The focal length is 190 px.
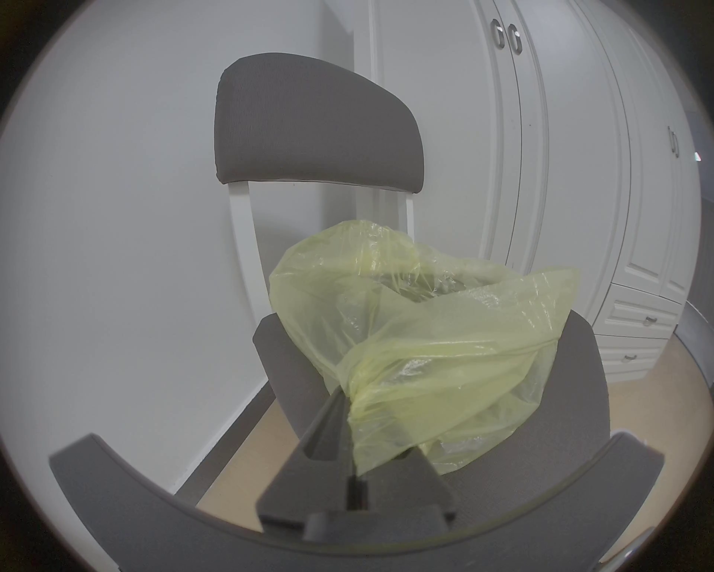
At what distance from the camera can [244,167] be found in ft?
0.57

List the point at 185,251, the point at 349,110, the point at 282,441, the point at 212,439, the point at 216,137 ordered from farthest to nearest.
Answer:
1. the point at 282,441
2. the point at 212,439
3. the point at 185,251
4. the point at 349,110
5. the point at 216,137

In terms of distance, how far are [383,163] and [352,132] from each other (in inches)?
3.01

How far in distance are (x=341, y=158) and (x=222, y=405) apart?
582mm

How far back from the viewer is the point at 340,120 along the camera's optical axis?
220 mm

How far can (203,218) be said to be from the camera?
302mm

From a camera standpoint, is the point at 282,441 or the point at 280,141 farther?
the point at 282,441

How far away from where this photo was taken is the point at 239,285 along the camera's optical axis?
1.345 feet

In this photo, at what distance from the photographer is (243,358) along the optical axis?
0.44 meters

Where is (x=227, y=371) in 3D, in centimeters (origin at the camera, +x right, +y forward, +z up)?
(-31.5, 39.1, -20.6)

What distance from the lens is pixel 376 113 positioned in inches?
9.97

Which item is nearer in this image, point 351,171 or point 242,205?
point 242,205

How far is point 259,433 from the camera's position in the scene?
1.450 ft

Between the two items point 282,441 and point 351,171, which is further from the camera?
point 282,441

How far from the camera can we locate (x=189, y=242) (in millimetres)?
284

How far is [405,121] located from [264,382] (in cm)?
74.9

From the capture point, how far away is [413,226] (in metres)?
0.42

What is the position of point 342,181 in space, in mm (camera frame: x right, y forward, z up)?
(-21, 269, 160)

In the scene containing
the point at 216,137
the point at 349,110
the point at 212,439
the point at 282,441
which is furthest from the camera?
the point at 282,441

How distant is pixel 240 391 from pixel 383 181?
59.9 centimetres

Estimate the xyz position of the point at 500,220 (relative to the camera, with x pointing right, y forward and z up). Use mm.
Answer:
(337, 374, 156)

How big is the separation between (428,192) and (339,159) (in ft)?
0.84

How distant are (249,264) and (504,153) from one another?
543 millimetres
